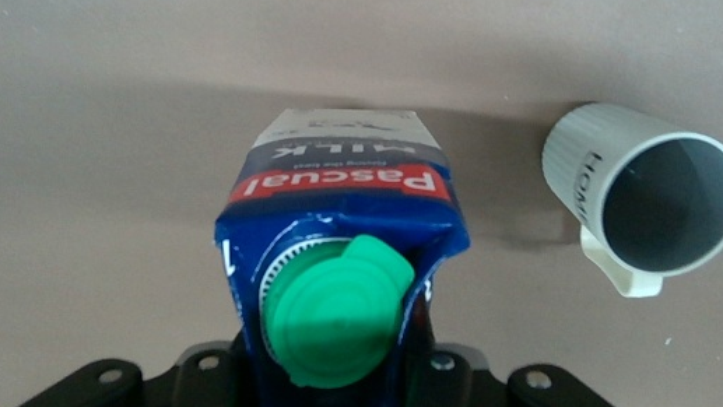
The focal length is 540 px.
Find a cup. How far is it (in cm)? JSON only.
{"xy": [674, 185], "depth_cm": 33.5}
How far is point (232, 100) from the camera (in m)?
0.360
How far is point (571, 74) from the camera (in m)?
0.364
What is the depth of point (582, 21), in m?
0.355
